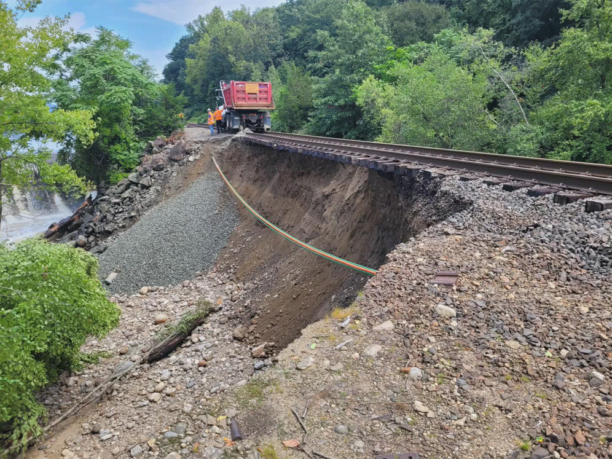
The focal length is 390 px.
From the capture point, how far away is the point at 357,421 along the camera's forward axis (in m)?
3.41

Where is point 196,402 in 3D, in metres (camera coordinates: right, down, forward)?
(-1.33, 2.11, 4.81)

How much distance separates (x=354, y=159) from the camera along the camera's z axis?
30.1 feet

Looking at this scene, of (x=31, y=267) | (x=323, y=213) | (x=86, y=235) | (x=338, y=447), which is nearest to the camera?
(x=338, y=447)

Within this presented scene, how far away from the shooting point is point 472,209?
609 cm

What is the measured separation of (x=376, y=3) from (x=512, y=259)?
127ft

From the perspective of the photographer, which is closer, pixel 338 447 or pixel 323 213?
pixel 338 447

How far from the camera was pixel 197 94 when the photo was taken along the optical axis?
55.8 meters

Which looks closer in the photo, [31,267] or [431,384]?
[431,384]

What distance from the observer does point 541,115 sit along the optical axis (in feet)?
41.5

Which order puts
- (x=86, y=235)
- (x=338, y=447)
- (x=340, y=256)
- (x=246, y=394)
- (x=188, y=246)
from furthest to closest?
1. (x=86, y=235)
2. (x=188, y=246)
3. (x=340, y=256)
4. (x=246, y=394)
5. (x=338, y=447)

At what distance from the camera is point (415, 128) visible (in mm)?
14451

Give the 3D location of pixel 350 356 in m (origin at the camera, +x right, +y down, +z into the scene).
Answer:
(0.47, 1.32, 4.13)

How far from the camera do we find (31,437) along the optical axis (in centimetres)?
508

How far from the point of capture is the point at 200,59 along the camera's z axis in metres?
52.7

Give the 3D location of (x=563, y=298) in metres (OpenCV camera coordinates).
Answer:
(2.76, 0.74, 4.24)

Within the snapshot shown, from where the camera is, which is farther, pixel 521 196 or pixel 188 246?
pixel 188 246

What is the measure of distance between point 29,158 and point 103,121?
10.2 meters

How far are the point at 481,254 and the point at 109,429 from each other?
5374mm

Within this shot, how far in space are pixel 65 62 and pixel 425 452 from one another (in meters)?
24.2

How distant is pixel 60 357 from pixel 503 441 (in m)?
6.08

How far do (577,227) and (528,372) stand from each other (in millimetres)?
2362

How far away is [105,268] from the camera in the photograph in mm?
13161
